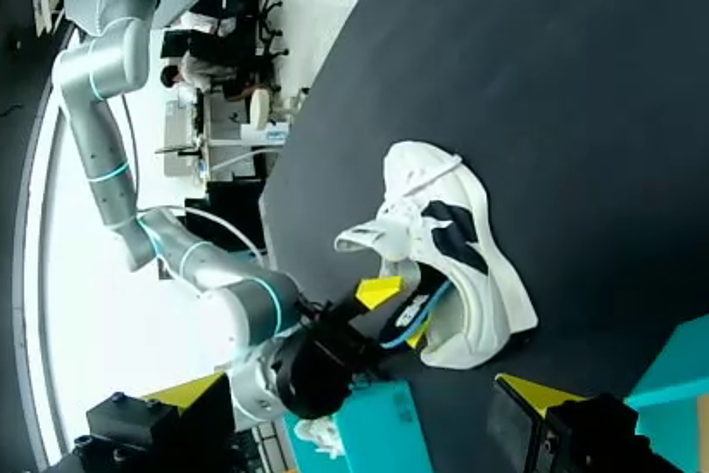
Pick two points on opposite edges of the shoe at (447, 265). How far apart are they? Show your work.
Real size ~ 21.9 cm
Edges: (384, 185), (507, 342)
Size in pixels = sqrt((507 - 384)**2 + (342 - 185)**2) = 199 px
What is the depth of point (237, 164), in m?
3.461
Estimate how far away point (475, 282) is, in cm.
34.0
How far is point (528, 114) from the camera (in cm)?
33.0
